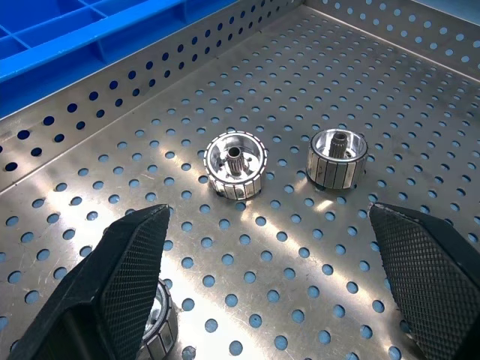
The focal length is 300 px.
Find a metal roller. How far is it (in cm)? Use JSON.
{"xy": [337, 150], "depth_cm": 19.0}
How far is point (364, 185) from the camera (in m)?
0.21
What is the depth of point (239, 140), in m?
0.19
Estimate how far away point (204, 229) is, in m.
0.18
